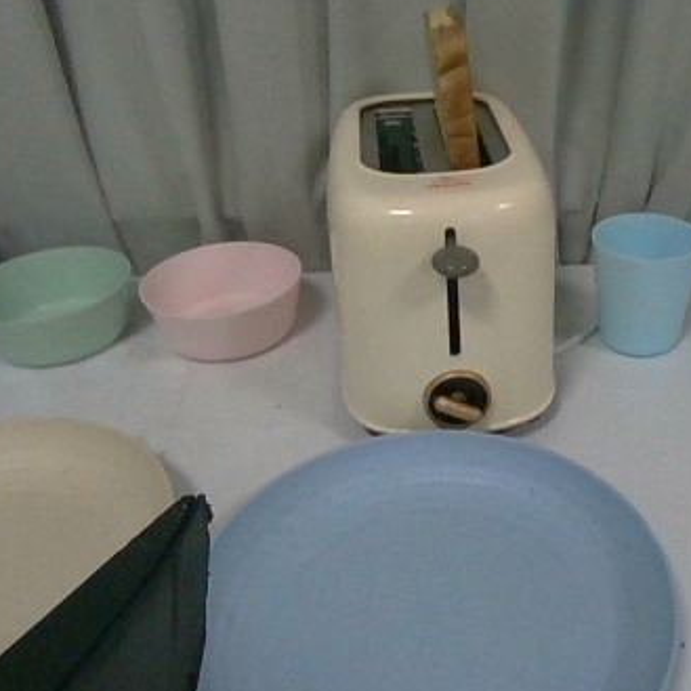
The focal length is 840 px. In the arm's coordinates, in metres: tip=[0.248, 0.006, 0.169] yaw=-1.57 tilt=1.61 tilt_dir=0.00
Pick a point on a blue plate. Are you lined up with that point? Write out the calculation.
Blue plate: pixel (442, 608)
Going straight down, the gripper lands: below the image
Gap right in the image ≈ -0.020 m
Gap up in the image ≈ 0.215 m
Image right, in the arm's axes = (cos(yaw), sin(yaw)) = (cos(-1.57), sin(-1.57)) = (0.001, -1.000)
Image up, in the arm's axes = (-sin(yaw), cos(yaw)) = (1.000, 0.001)
Move = gap right * image right + gap up * image up = -0.020 * (0.001, -1.000) + 0.215 * (1.000, 0.001) = (0.215, 0.020) m
Goal = tip + move = (0.248, 0.006) + (0.215, 0.020) = (0.463, 0.026) m
Length of the move = sqrt(0.215^2 + 0.020^2) = 0.216 m
Lined up (within 0.02 m)? 0.216 >= 0.02, so no
